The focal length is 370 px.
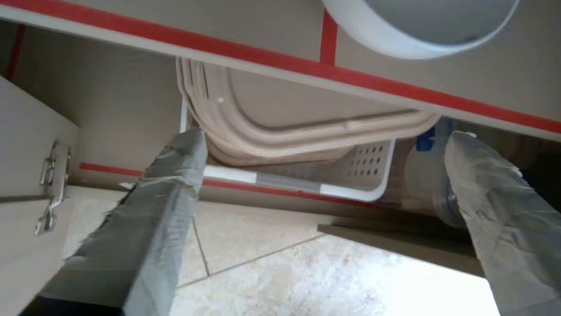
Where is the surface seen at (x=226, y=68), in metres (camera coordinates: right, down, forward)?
(-0.042, -0.071, 0.299)

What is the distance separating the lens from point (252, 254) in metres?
0.68

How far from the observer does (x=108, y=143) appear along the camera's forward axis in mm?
559

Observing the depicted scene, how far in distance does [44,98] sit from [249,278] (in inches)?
17.18

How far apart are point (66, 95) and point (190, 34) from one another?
17.32 inches

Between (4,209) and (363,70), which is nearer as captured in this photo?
(363,70)

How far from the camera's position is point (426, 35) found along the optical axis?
198 mm

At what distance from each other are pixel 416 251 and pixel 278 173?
0.18m

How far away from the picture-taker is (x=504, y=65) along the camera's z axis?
25.8 cm

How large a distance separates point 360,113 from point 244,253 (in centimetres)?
43.7

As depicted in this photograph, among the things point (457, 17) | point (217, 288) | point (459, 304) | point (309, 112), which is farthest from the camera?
point (459, 304)

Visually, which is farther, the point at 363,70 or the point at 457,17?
the point at 363,70

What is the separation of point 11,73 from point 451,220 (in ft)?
2.07

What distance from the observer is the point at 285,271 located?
0.70 meters

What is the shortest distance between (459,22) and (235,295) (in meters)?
0.60

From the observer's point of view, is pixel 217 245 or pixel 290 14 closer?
pixel 290 14

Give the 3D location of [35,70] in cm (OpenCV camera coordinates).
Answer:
(-34.7, -12.4, 54.1)

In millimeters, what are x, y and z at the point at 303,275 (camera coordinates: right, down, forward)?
(45, 225, 707)

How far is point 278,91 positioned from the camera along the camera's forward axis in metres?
0.31

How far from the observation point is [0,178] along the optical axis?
0.33 meters

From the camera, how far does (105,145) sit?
0.56 m

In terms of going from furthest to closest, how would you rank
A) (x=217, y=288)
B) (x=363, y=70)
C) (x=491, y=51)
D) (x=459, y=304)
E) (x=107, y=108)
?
(x=459, y=304) → (x=217, y=288) → (x=107, y=108) → (x=491, y=51) → (x=363, y=70)

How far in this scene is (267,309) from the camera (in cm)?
68.3
